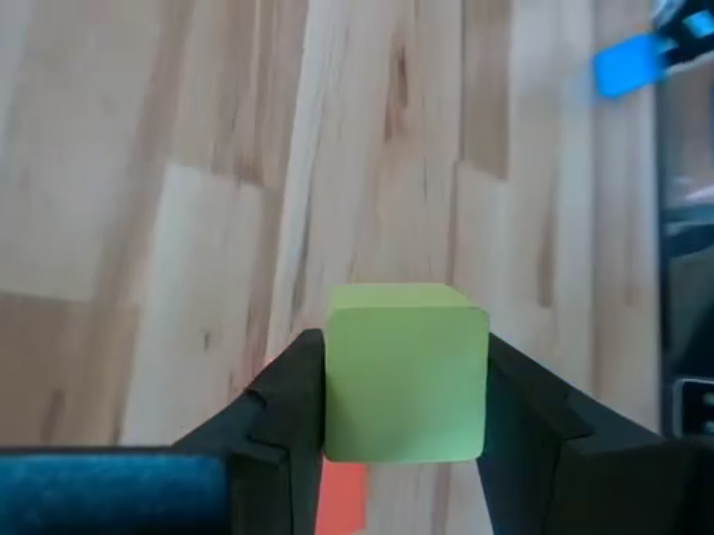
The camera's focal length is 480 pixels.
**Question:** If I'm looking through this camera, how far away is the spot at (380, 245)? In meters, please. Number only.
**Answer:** 0.205

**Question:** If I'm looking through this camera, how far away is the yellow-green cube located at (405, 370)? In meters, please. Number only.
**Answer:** 0.087

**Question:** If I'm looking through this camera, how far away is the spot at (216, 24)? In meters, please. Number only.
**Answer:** 0.171

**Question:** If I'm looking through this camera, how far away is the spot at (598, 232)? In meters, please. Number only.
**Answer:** 0.315

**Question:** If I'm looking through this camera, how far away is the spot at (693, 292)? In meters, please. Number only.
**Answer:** 0.387

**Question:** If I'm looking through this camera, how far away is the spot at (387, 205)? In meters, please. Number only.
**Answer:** 0.209

